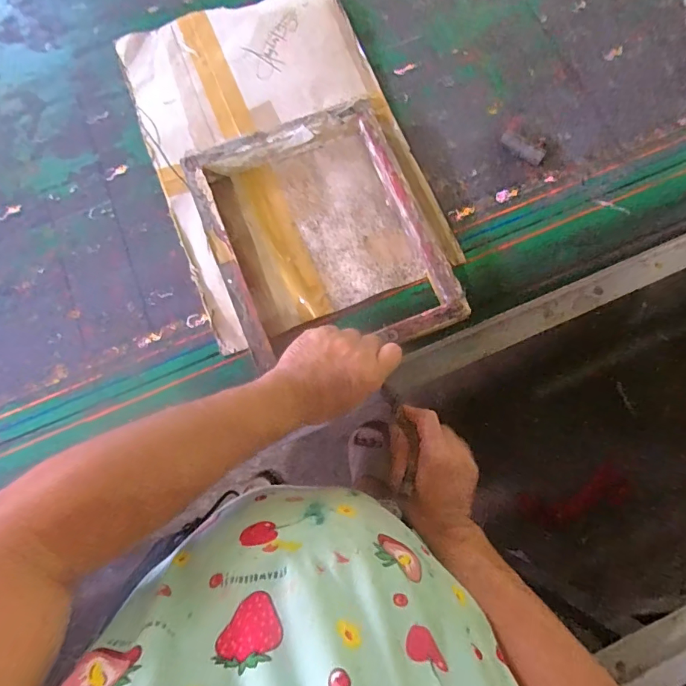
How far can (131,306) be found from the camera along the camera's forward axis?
574 millimetres

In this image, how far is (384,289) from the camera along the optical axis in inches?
22.49

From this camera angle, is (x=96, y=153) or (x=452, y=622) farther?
(x=96, y=153)

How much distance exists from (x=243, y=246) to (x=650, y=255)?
55.7 cm

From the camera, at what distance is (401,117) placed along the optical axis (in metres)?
0.649

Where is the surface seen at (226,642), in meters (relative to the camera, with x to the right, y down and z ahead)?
(-0.073, 0.188, 0.274)

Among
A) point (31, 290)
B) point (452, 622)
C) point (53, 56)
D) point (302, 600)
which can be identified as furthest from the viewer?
point (53, 56)

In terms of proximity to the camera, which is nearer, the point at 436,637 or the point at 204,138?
the point at 436,637

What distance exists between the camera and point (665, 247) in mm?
604

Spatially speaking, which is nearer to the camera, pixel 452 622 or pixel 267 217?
pixel 452 622

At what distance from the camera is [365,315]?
573mm

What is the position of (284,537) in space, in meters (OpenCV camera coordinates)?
(-0.046, 0.153, 0.344)

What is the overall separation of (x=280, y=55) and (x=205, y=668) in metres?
0.741

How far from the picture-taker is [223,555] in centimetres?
34.0

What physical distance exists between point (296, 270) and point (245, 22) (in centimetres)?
41.9

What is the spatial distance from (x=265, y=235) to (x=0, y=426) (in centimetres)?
40.6

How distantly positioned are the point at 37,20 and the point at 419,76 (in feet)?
2.041

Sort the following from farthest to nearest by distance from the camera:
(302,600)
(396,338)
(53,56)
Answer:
1. (53,56)
2. (396,338)
3. (302,600)

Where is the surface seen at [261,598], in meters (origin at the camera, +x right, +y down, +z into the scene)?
(-0.056, 0.175, 0.299)

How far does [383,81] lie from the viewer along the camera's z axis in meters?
0.660

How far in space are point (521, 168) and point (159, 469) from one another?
604mm

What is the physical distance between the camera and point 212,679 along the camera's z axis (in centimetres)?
24.9

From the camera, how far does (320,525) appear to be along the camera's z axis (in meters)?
0.360
